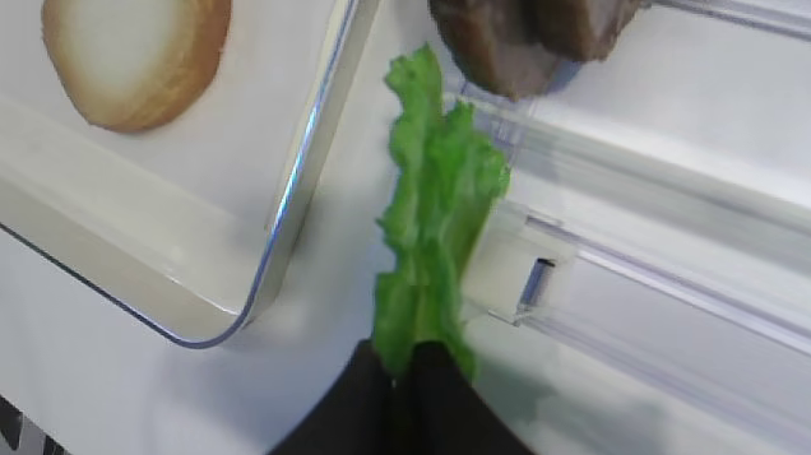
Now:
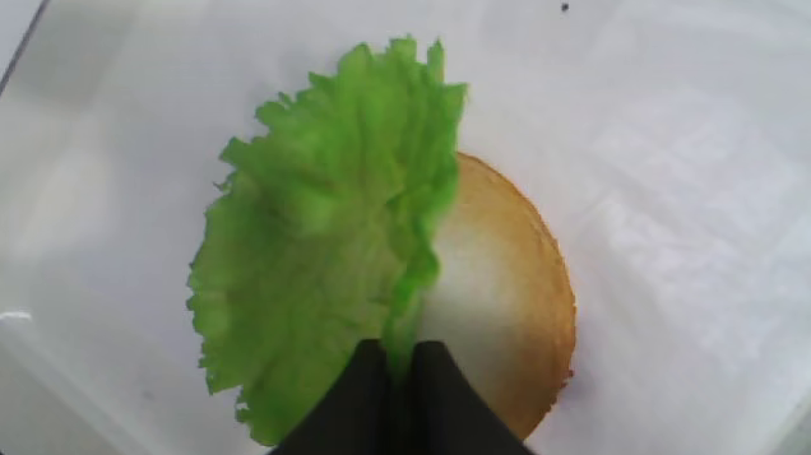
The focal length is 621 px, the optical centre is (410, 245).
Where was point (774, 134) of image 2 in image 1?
out of view
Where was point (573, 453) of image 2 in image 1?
[251, 76]
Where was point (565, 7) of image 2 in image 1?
out of view
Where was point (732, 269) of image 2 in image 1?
out of view
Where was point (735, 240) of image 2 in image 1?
out of view
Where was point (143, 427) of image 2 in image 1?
[37, 169]
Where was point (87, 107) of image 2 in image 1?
out of view
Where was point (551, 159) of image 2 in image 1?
out of view
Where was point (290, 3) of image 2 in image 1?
out of view
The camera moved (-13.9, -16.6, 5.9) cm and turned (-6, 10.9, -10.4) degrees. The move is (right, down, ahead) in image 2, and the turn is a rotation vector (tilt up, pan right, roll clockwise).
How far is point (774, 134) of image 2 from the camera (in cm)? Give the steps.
Match in image 1: out of view, so can't triangulate
Depth ≈ 15.7 cm
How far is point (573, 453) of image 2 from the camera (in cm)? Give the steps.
Match in image 1: (251, 76)
Lens distortion: small
Corrected for the turn = (251, 76) rotated by (6, -10.9, 10.4) degrees = (153, -51)
Parallax in y = -51 − 453 = -504 px
Pixels from centre = -51 − 245 = -296 px
Depth = (focal length × move down − pixels from centre × move ahead) / parallax = (621 × (-16.6) − (-296) × 5.9) / (-504) = (-10308.6 − (-1746.4)) / (-504) = -8562.2 / (-504) = 17.0 cm
